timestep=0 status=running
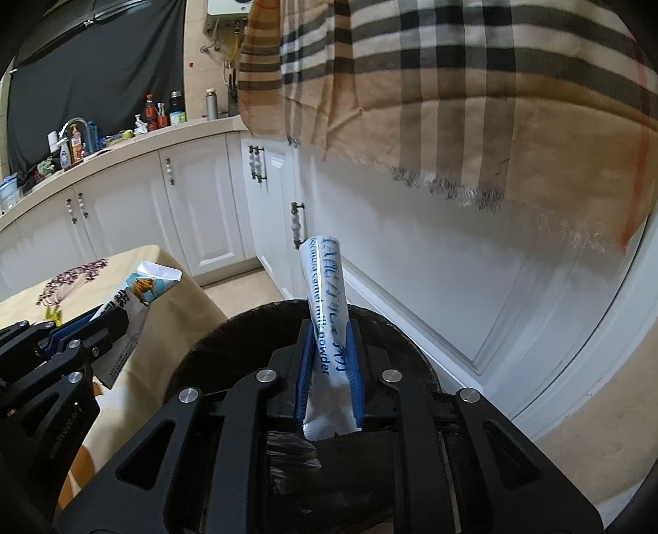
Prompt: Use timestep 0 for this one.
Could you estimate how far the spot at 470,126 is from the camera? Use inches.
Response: 5.7

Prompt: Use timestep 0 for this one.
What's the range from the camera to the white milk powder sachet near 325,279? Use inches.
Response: 4.8

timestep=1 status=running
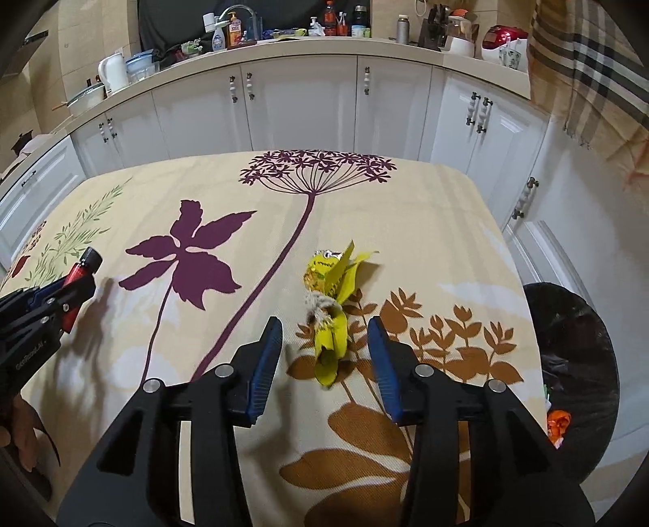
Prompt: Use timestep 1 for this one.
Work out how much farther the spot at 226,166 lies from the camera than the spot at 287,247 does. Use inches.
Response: 3.6

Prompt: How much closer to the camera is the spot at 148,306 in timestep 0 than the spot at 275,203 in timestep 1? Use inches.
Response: 3.2

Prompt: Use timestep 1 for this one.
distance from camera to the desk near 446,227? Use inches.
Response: 7.4

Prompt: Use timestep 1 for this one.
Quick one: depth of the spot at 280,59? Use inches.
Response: 26.6

